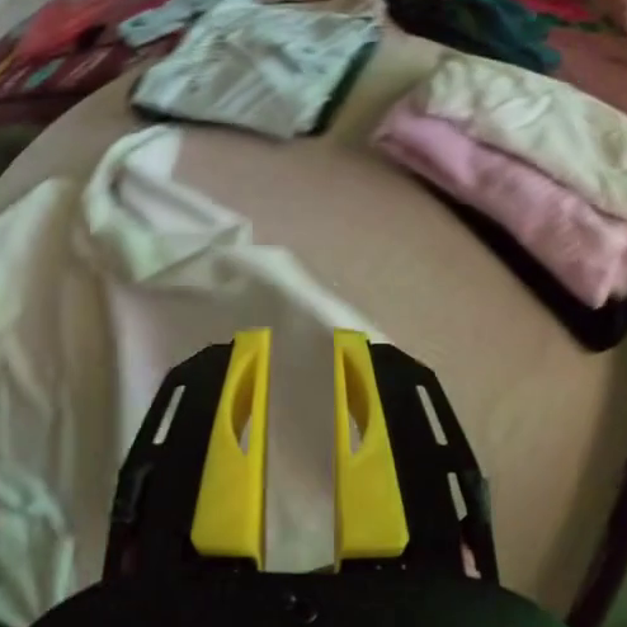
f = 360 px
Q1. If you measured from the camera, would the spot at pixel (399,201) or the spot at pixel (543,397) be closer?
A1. the spot at pixel (543,397)

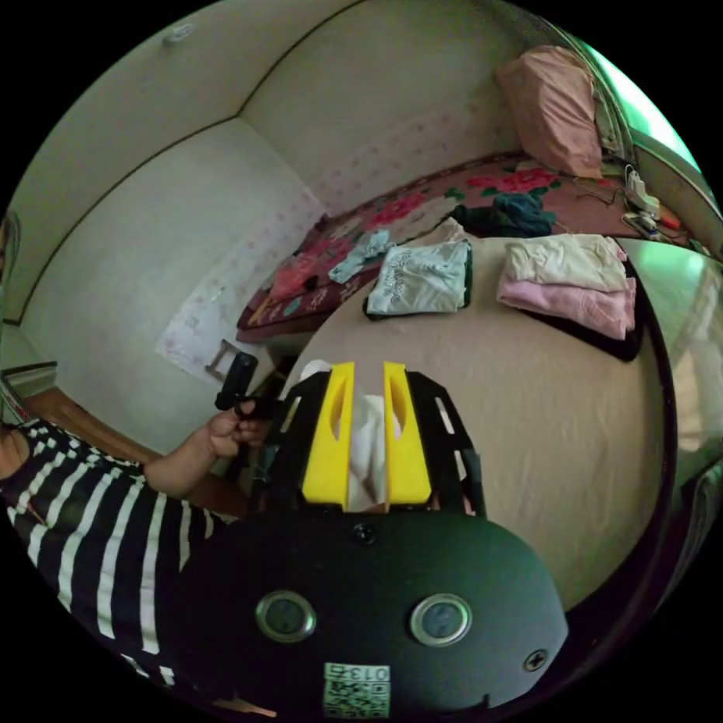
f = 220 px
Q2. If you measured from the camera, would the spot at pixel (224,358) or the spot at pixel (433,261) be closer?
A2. the spot at pixel (433,261)

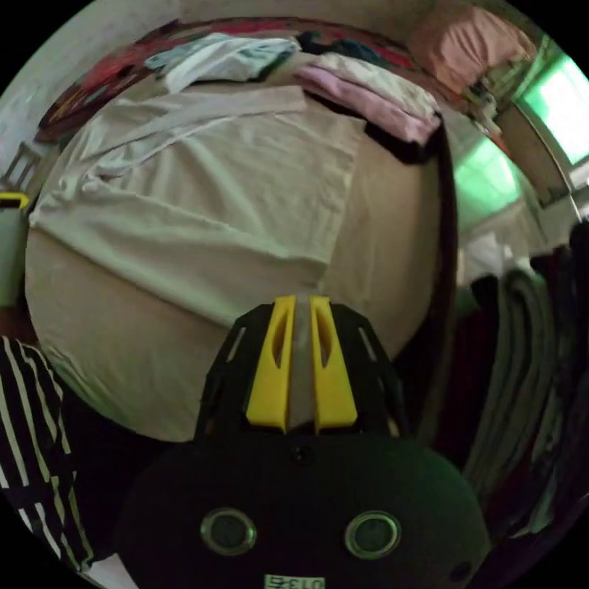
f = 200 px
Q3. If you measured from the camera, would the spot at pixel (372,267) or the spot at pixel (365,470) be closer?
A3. the spot at pixel (365,470)

